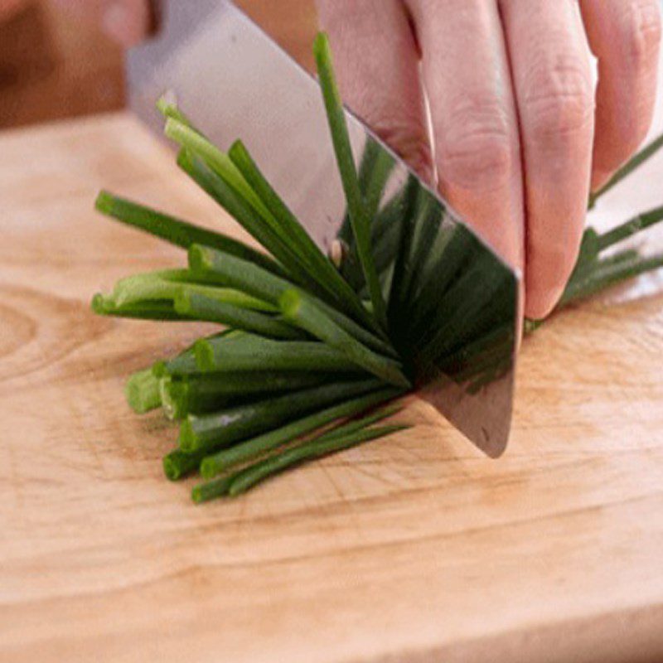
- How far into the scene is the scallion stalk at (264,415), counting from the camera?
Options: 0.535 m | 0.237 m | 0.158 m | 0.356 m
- 0.356 m
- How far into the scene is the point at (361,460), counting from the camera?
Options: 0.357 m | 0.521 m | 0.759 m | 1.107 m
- 0.357 m
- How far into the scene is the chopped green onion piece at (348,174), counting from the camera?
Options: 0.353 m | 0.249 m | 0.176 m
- 0.353 m
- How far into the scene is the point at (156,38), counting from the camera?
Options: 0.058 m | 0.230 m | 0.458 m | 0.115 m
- 0.458 m
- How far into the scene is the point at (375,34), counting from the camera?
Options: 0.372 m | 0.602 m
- 0.372 m
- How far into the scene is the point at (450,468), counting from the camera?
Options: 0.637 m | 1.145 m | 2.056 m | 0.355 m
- 0.355 m
